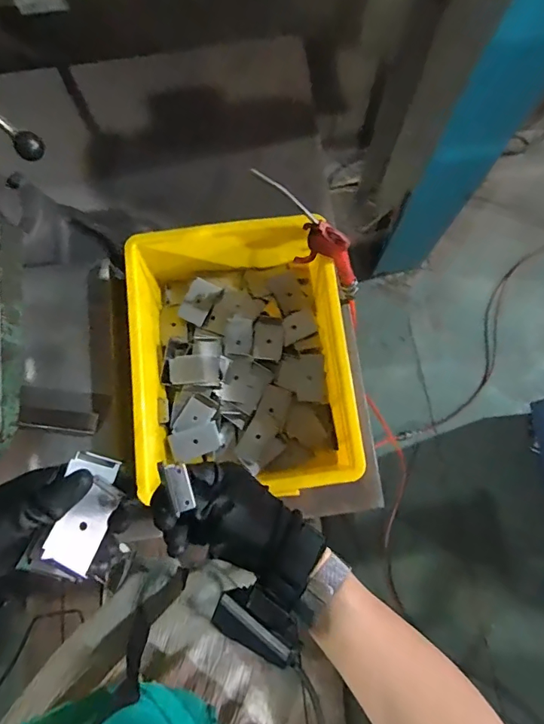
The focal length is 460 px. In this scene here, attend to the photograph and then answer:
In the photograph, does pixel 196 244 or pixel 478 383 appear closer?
pixel 196 244

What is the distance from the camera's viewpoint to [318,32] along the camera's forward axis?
1104 mm

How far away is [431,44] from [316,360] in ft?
2.633

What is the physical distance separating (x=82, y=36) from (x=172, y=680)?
49.21 inches

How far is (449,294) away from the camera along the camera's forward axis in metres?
1.431

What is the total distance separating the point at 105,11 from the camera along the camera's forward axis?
1019 mm

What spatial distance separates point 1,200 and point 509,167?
1608mm

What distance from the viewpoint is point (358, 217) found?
1.493 metres

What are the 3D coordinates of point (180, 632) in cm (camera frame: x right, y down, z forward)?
(-12.0, 35.6, 61.1)

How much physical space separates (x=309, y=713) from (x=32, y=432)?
100.2 centimetres

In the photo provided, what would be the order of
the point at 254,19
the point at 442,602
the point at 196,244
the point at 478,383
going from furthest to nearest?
the point at 478,383 → the point at 442,602 → the point at 254,19 → the point at 196,244

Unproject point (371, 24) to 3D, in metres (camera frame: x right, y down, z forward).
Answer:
(0.251, -0.858, 1.179)

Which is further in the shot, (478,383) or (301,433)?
(478,383)

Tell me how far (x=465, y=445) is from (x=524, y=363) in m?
0.303

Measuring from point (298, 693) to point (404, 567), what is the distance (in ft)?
1.375

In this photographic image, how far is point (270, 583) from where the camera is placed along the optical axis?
374 mm

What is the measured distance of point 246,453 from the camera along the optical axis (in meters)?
0.616

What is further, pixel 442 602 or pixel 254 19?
pixel 442 602

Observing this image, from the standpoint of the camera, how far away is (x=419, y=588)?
1.272 metres

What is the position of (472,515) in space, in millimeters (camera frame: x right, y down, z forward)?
(552, 422, 1277)

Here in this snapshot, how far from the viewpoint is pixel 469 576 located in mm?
1234

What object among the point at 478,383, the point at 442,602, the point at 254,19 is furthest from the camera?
the point at 478,383

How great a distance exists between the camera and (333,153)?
1.558m
